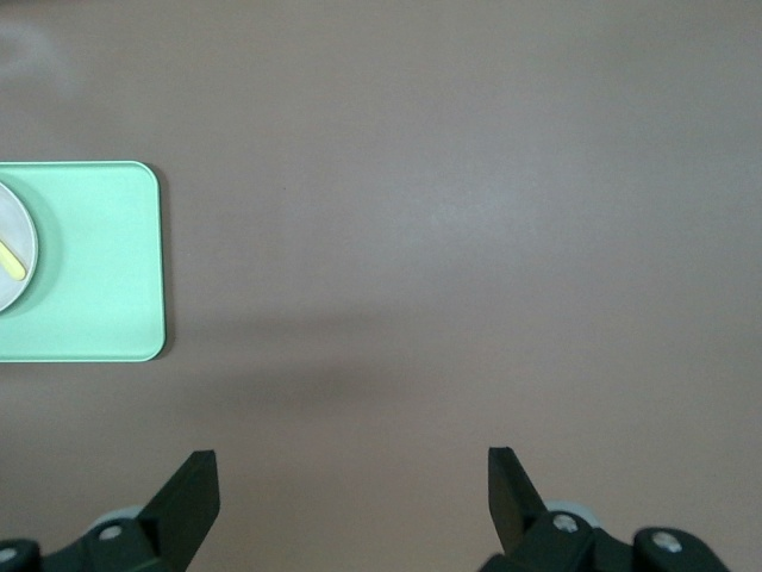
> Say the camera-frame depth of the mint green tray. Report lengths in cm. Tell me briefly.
Roughly 61.4cm.
